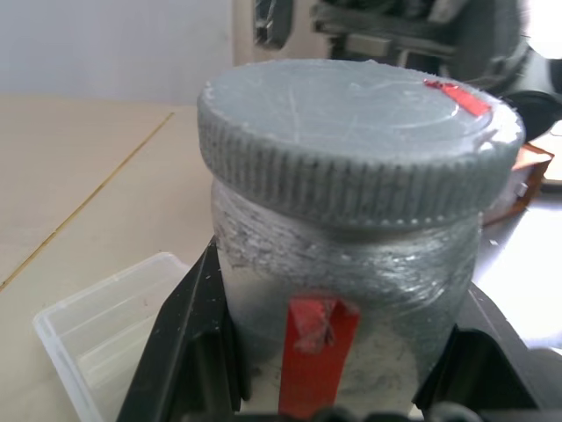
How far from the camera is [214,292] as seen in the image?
6.8 cm

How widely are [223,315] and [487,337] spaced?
4.7 cm

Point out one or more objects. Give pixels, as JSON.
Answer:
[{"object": "box", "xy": [106, 320]}]

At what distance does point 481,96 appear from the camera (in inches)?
2.46

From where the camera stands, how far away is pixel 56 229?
13.00 inches

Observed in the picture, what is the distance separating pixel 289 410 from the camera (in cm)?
6.5

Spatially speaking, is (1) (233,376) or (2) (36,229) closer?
(1) (233,376)

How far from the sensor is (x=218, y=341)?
0.061 meters

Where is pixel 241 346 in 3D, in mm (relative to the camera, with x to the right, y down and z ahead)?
(-8, 25, 65)

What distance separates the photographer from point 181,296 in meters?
0.067

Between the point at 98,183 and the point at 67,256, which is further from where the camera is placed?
the point at 98,183

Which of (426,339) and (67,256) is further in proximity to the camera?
(67,256)

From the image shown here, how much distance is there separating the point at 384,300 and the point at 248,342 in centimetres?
2.6

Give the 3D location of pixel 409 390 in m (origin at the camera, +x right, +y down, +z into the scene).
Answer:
(0.024, 0.033, 0.064)

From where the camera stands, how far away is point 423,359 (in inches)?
2.39

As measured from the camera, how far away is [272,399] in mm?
65
